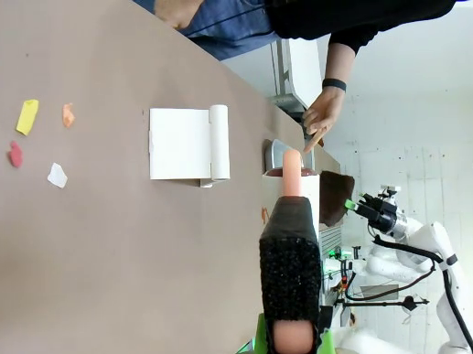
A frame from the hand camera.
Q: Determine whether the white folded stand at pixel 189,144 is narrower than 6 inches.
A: yes
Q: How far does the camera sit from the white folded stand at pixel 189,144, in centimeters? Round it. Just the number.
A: 45
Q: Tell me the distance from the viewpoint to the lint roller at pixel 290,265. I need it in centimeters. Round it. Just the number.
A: 9
